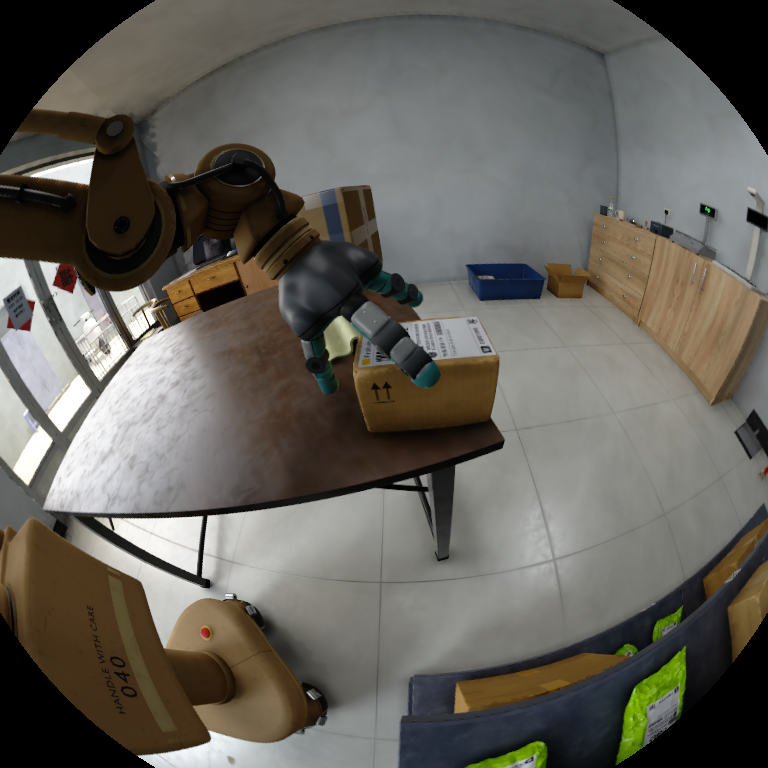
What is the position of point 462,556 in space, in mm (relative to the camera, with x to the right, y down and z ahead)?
(264, 579, 749)

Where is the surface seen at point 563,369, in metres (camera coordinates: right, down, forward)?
(1.053, -0.085, 1.337)

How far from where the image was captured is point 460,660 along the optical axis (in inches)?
18.65

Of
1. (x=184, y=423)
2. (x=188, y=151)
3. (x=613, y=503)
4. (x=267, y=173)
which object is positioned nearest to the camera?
(x=267, y=173)

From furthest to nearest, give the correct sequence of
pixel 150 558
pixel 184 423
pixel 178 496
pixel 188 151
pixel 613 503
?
pixel 188 151, pixel 613 503, pixel 150 558, pixel 184 423, pixel 178 496

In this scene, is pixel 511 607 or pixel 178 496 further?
pixel 511 607

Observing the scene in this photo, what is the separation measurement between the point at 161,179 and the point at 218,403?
10.948 ft

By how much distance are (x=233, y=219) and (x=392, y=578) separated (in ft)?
3.187

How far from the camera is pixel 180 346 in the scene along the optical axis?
626 mm

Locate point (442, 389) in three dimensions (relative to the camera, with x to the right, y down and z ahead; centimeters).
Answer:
(5.6, 0.5, 25.5)

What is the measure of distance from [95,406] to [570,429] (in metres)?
1.855

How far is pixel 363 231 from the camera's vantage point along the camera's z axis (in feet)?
2.067

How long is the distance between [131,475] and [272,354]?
0.348 m

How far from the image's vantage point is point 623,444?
89.3cm

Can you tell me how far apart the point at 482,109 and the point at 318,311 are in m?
2.731

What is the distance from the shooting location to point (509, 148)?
5.125ft

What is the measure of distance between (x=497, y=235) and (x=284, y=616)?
3.052 meters

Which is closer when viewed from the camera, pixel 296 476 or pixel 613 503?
pixel 296 476

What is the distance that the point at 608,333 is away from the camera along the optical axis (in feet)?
5.035

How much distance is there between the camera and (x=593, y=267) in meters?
2.010

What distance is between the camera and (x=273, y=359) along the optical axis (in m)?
0.462

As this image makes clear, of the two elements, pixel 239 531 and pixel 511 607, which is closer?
pixel 511 607

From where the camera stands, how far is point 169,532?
0.876 m
